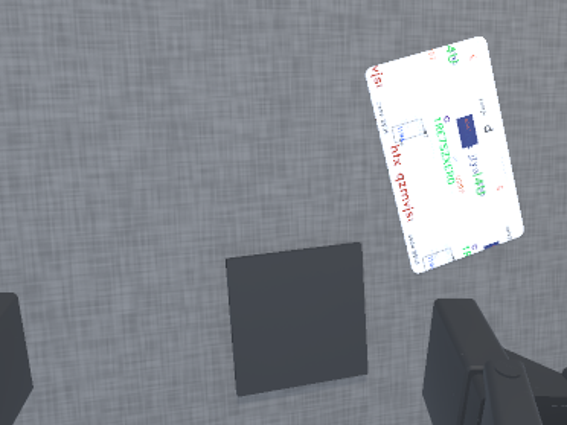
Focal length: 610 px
[request] What is the distance between the camera and the card at (445, 153)?
[A] 25.0 centimeters
[B] 16.9 centimeters
[reply] A
[request] How far from the camera would you say the tile at (297, 317) is?
[A] 15.7 centimeters
[B] 23.8 centimeters
[C] 36.2 centimeters
[D] 54.9 centimeters
[reply] B
[request] Need depth of the surface at (169, 200) from the camera.
[A] 44.8 centimeters
[B] 5.5 centimeters
[C] 11.0 centimeters
[D] 22.2 centimeters
[reply] D
[request] Let me know the depth of the surface at (278, 384).
[A] 11.7 centimeters
[B] 24.0 centimeters
[C] 49.1 centimeters
[D] 5.7 centimeters
[reply] B
